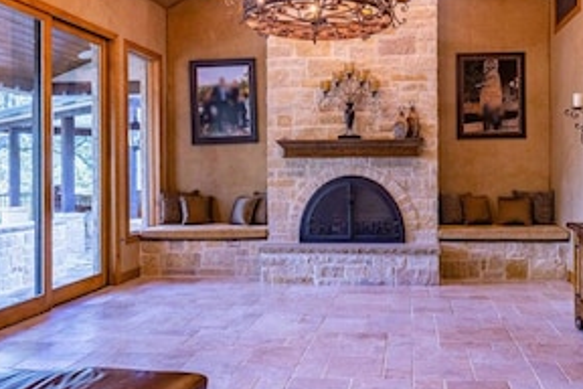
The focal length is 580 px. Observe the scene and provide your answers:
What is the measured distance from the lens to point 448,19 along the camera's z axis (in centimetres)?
752

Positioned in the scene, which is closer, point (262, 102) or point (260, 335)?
point (260, 335)

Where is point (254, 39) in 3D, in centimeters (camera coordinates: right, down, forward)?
(-47, -211, 795)

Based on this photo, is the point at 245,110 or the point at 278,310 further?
the point at 245,110

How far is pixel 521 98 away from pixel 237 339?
16.6ft

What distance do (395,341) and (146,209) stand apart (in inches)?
180

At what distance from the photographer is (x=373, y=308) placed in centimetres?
527

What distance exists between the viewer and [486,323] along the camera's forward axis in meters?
4.64

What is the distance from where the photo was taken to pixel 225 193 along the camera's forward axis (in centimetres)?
815

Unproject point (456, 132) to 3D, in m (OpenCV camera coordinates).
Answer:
(2.25, -0.84, 7.57)

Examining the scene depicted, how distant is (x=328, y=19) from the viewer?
4671 mm

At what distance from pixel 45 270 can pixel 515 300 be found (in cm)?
438

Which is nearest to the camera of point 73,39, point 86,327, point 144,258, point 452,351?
point 452,351

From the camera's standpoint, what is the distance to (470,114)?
7524 millimetres

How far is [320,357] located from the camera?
13.1 feet

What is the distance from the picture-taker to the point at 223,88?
8.04 m

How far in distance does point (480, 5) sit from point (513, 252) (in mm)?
3382

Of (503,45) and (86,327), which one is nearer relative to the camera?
(86,327)

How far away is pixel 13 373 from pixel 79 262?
4.16 metres

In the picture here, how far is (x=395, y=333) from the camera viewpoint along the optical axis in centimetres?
448

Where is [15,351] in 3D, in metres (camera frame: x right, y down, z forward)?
(-1.93, 1.11, 4.43)

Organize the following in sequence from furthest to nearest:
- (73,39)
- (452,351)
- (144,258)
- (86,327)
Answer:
(144,258) > (73,39) > (86,327) > (452,351)

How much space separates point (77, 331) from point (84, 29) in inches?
121
